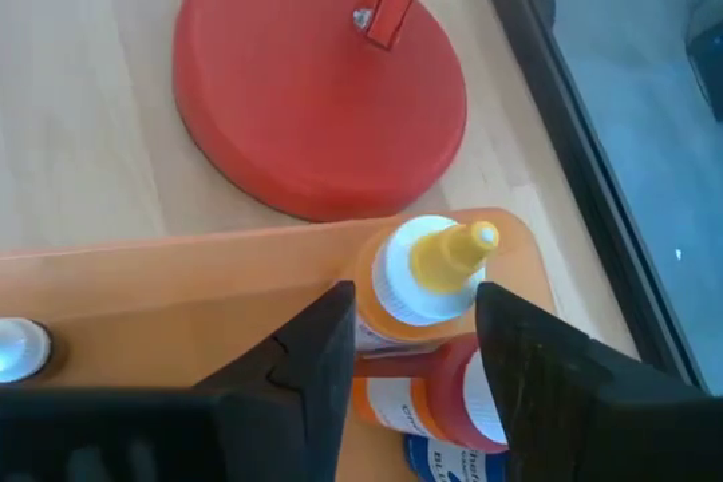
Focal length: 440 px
the yellow-tipped bottle at (418, 283) observed depth: 11 cm
